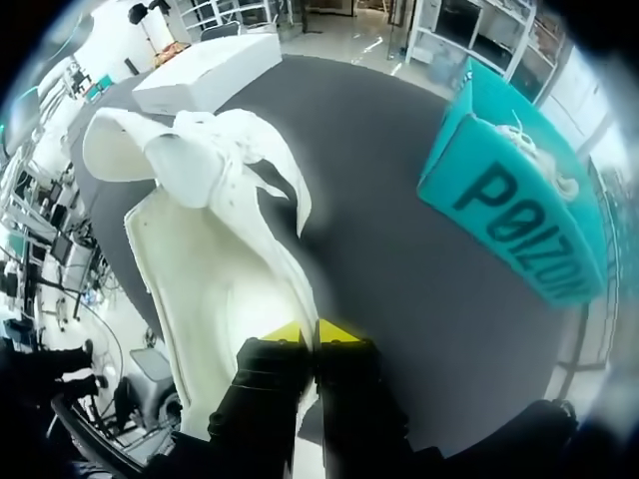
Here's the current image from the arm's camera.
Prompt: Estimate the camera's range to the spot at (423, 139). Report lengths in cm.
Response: 30.4cm

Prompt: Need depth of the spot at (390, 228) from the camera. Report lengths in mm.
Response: 259mm

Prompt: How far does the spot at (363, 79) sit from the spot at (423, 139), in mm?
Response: 219mm

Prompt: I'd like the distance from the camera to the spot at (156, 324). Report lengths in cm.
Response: 23.5cm

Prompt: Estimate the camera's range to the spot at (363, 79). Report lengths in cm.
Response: 37.0cm

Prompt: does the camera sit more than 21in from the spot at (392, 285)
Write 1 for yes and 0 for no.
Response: 0

